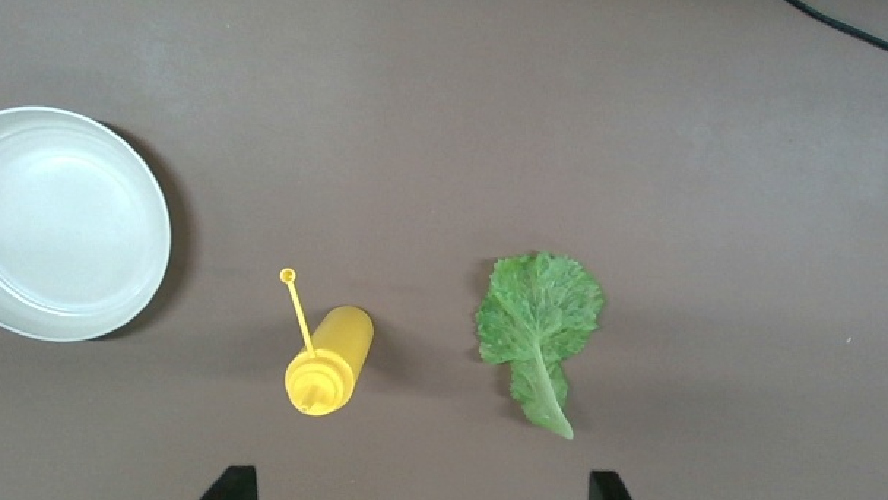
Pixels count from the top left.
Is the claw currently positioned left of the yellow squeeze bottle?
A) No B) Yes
A
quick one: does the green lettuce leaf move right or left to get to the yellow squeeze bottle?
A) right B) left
B
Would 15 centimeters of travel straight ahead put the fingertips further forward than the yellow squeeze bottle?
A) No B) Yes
A
